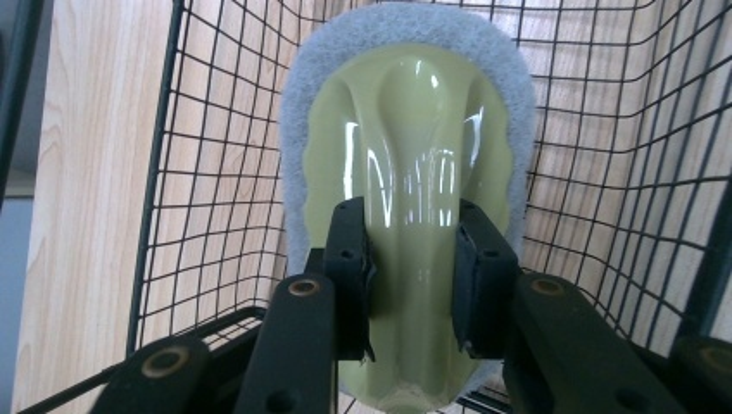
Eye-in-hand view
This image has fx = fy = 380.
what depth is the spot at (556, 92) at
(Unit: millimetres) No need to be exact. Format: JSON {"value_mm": 148}
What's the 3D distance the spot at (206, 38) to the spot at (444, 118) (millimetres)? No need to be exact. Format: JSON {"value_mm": 183}
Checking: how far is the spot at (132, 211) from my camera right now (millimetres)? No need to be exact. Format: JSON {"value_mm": 239}
